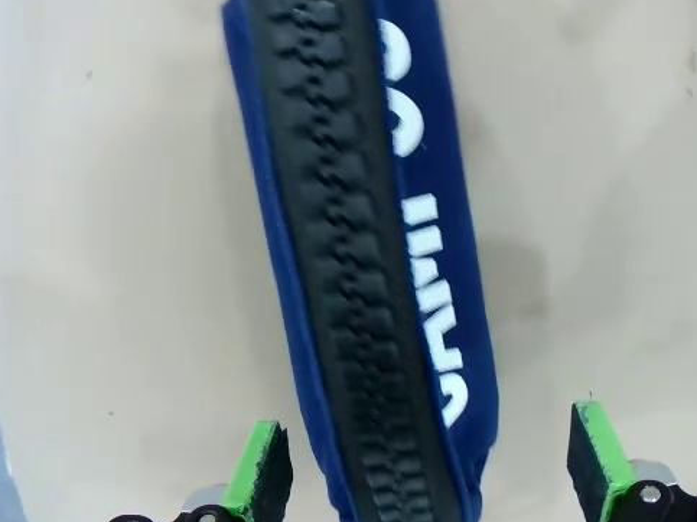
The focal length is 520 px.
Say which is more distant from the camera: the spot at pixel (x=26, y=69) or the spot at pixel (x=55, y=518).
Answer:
The spot at pixel (x=55, y=518) is further.
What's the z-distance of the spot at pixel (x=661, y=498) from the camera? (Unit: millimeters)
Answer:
Maybe 86 mm.
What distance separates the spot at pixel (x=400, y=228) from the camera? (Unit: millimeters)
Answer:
The camera is 109 mm from the spot at pixel (x=400, y=228).
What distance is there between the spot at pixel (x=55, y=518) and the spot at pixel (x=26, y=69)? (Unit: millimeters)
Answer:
About 280 mm.
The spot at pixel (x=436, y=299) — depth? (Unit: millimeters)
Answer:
Approximately 183 mm.
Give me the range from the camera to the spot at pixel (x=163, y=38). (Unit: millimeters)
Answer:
About 186 mm from the camera.
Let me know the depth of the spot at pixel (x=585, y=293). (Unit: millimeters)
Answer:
It's roughly 201 mm from the lens.
